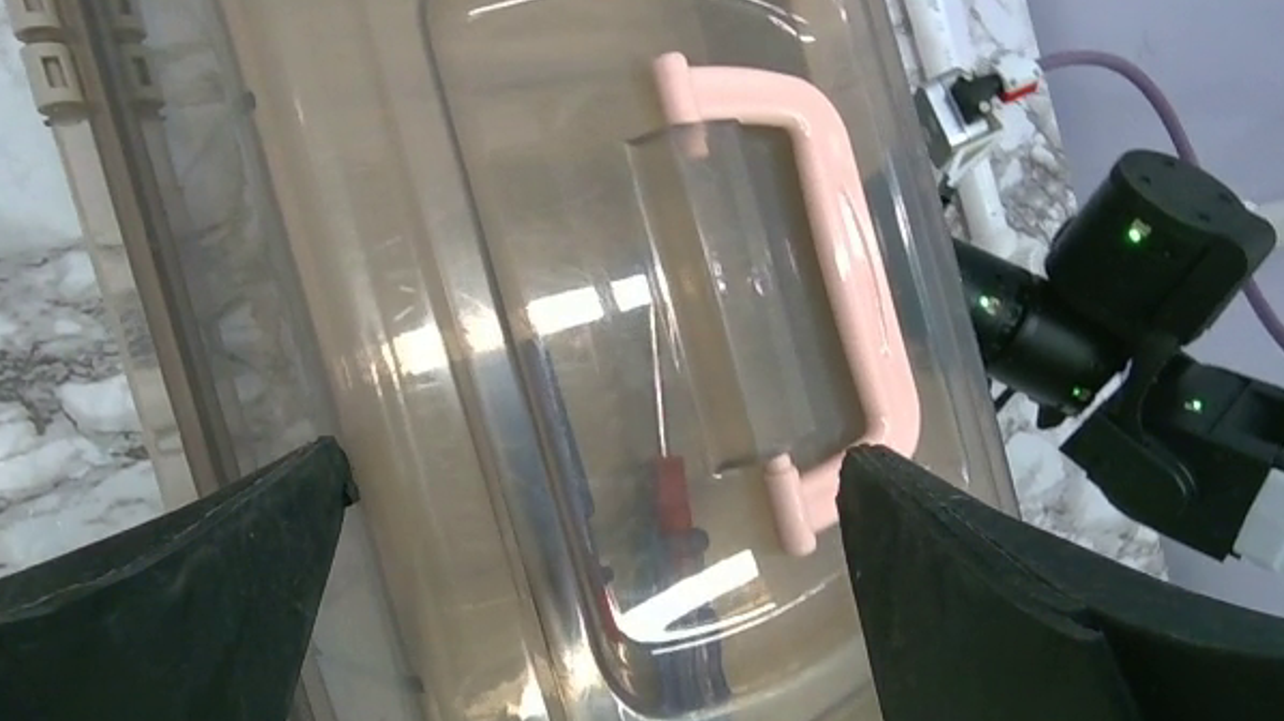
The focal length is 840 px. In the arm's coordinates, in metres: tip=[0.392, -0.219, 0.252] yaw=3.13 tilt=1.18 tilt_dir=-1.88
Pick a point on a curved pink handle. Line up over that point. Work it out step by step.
Curved pink handle: pixel (696, 93)
Going straight down, the gripper lands at: (537, 473)
Offset right in the picture ≈ 0.034 m
Offset up in the picture ≈ 0.088 m
Picture right, in the arm's axes = (cos(yaw), sin(yaw)) = (cos(3.13), sin(3.13)) = (-1.000, 0.012)
Picture up, in the arm's axes = (-sin(yaw), cos(yaw)) = (-0.012, -1.000)
Move = offset right · picture right + offset up · picture up = 0.034 · (-1.000, 0.012) + 0.088 · (-0.012, -1.000) = (-0.035, -0.088) m
Target = tip + move = (0.392, -0.219) + (-0.035, -0.088) = (0.357, -0.307) m
Distance to move = √((-0.035)² + (-0.088)²) = 0.095 m
Lined up to begin with (within 0.02 m)? 0.095 ≥ 0.02, so no
